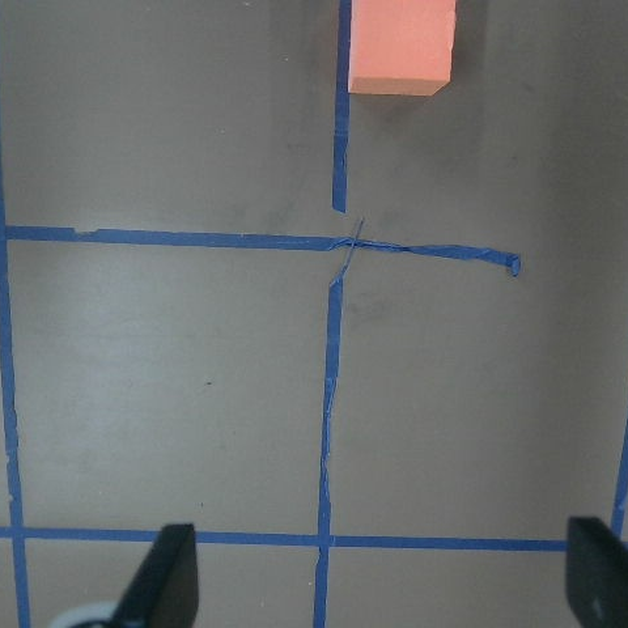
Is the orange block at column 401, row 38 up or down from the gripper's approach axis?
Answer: up
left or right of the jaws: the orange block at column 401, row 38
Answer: right
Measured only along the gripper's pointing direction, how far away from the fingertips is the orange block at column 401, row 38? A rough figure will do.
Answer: 22 centimetres
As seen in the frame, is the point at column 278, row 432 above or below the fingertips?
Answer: above
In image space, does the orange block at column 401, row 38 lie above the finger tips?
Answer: yes
